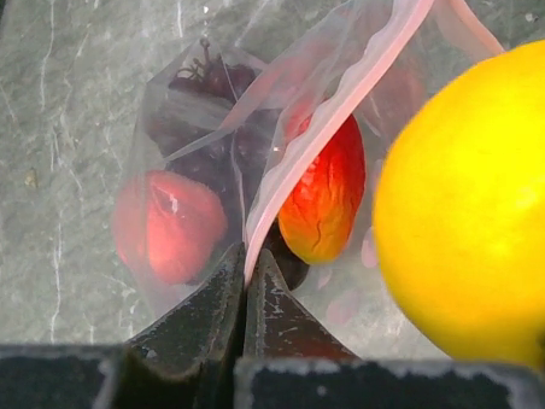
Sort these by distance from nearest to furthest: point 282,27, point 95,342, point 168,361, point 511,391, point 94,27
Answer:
point 511,391 < point 168,361 < point 282,27 < point 94,27 < point 95,342

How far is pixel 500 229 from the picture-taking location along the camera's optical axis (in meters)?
0.09

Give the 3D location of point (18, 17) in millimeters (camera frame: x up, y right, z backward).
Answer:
(168, -228, -462)

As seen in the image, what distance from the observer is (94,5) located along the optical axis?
1.442 feet

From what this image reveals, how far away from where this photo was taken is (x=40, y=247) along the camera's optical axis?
1.608ft

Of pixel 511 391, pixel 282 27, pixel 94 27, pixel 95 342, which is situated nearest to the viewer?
pixel 511 391

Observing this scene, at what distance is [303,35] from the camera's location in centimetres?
38.2

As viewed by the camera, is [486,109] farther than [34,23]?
No

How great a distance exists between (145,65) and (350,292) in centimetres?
25.1

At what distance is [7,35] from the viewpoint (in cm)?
46.8

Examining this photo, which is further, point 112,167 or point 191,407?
point 112,167

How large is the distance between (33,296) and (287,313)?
473mm

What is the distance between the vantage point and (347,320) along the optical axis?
414 mm

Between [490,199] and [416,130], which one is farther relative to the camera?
[416,130]

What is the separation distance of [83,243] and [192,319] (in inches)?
16.32

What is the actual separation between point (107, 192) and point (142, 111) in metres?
0.08

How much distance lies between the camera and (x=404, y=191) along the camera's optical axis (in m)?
0.11

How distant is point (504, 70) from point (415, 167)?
25mm

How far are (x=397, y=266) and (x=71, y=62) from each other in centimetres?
42.2

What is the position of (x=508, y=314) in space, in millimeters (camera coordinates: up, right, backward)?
(-19, 42, -92)

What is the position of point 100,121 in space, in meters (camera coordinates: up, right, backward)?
(0.073, -0.150, -0.453)

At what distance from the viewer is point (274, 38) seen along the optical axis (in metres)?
0.40

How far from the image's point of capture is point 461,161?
98 millimetres
